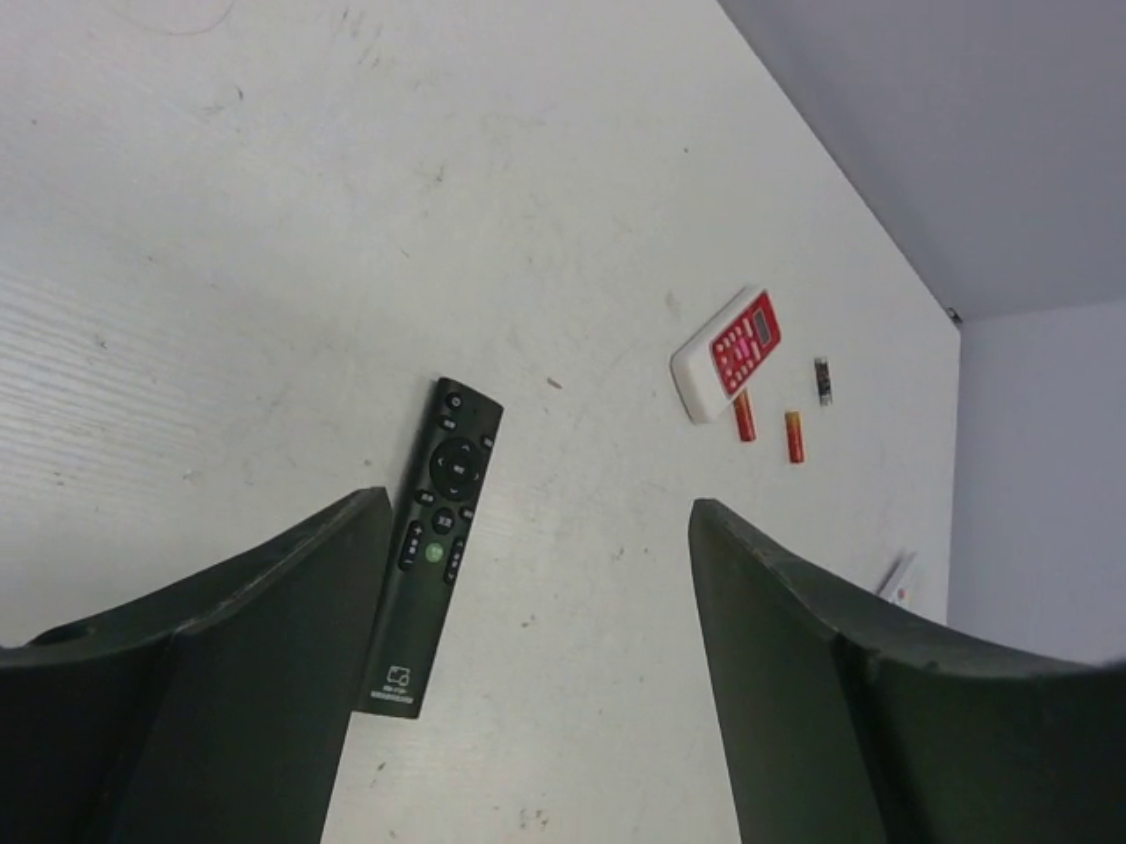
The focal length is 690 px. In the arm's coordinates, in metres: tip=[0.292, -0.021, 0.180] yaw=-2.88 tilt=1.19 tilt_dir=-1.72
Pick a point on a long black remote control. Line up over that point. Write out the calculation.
Long black remote control: pixel (451, 456)
Where the gripper would land: (244, 509)
Offset right in the picture ≈ 0.088 m
Offset up in the picture ≈ 0.026 m
Picture right, in the arm's axes = (cos(yaw), sin(yaw)) = (cos(-2.88), sin(-2.88)) = (-0.966, -0.259)
Picture up, in the arm's axes = (-sin(yaw), cos(yaw)) = (0.259, -0.966)
Move = offset right × picture right + offset up × picture up = 0.088 × (-0.966, -0.259) + 0.026 × (0.259, -0.966) = (-0.078, -0.048) m
New position = tip + move = (0.292, -0.021) + (-0.078, -0.048) = (0.214, -0.069) m
Distance to move = √((-0.078)² + (-0.048)²) = 0.092 m
Lined up before moving (within 0.02 m)? 0.092 ≥ 0.02, so no
